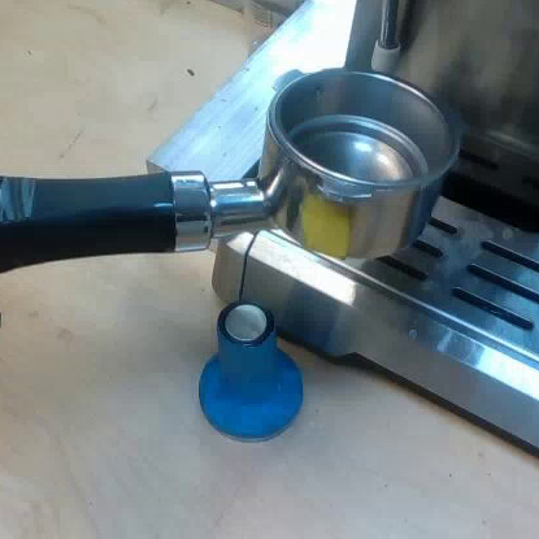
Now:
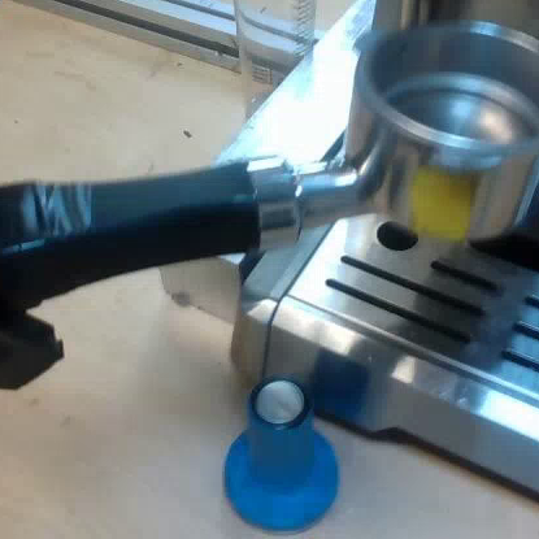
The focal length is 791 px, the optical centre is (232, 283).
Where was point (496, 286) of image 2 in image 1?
[456, 230]
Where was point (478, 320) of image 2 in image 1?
[435, 260]
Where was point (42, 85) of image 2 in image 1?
[56, 17]
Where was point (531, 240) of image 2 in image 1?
[494, 189]
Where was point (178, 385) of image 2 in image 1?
[165, 307]
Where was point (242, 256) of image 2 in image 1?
hidden
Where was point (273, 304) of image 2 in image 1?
[250, 237]
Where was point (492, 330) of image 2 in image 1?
[447, 270]
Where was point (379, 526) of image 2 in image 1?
[335, 439]
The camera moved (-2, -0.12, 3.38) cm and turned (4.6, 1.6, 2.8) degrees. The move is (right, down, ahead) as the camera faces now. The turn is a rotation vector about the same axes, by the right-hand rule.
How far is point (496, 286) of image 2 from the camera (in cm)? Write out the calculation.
Match in image 1: (456, 230)
Lens distortion: small
Corrected for the turn = (456, 230) rotated by (-4.6, -1.6, -2.8) degrees = (430, 283)
Shift in x = 430 - 496 = -66 px
Pixels from centre = 430 - 232 = 198 px
Depth = (focal length · move right - pixels from centre · move ahead) / shift = (791 · (-2) - 198 · 3.38) / (-66) = (-1582 - 669.24) / (-66) = -2251.24 / (-66) = 34.1 cm
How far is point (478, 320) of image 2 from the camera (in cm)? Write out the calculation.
Match in image 1: (435, 260)
Lens distortion: small
Corrected for the turn = (435, 260) rotated by (-4.6, -1.6, -2.8) degrees = (412, 314)
Shift in x = 412 - 478 = -66 px
Pixels from centre = 412 - 232 = 180 px
Depth = (focal length · move right - pixels from centre · move ahead) / shift = (791 · (-2) - 180 · 3.38) / (-66) = (-1582 - 608.4) / (-66) = -2190.4 / (-66) = 33.2 cm
